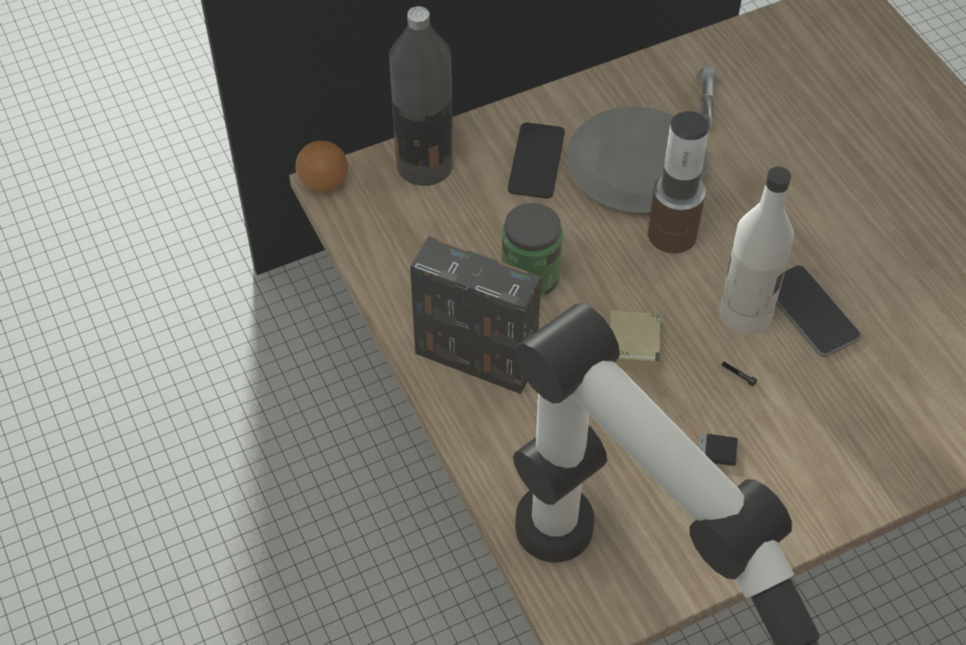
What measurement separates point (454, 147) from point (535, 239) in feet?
1.075

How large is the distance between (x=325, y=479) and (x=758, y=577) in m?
1.231

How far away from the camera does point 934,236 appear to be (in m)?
2.269

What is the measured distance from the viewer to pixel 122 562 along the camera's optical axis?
264.6 cm

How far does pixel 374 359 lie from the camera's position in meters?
2.894

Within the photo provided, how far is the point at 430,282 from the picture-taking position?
78.25 inches

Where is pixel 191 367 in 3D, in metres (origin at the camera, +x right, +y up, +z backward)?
(-0.552, -0.085, -2.882)

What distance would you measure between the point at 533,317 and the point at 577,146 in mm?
443

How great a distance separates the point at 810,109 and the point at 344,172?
0.748 metres

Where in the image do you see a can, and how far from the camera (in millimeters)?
(675, 220), 2181 millimeters

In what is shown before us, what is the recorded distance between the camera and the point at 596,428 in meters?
2.074

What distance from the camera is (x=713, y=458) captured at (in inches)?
80.17

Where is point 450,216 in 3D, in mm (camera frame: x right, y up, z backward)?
(-48, 159, -2289)

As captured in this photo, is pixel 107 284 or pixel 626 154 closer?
pixel 626 154

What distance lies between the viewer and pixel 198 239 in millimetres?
3061

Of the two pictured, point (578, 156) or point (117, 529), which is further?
point (117, 529)

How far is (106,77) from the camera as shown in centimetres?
332.0

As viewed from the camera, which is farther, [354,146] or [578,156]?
[354,146]
